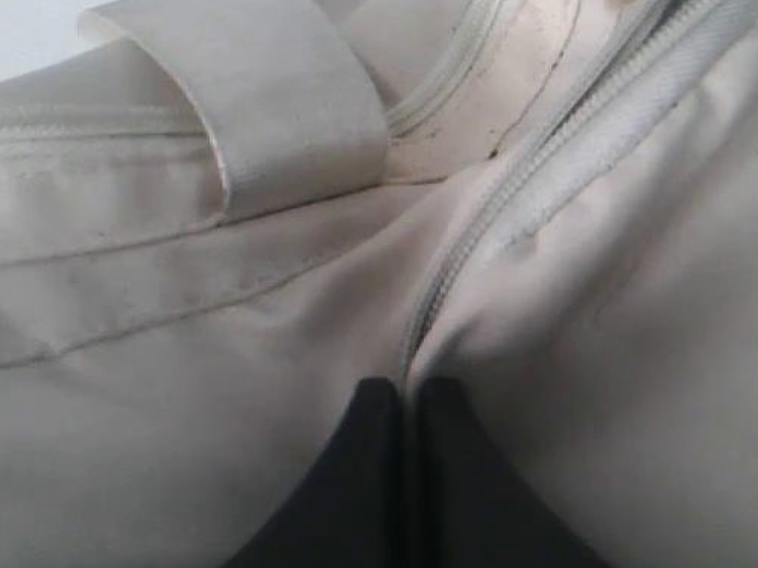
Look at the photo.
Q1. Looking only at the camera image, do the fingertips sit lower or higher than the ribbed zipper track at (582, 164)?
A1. lower

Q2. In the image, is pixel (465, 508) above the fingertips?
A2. no

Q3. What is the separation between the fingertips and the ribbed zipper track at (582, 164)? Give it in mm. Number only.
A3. 61

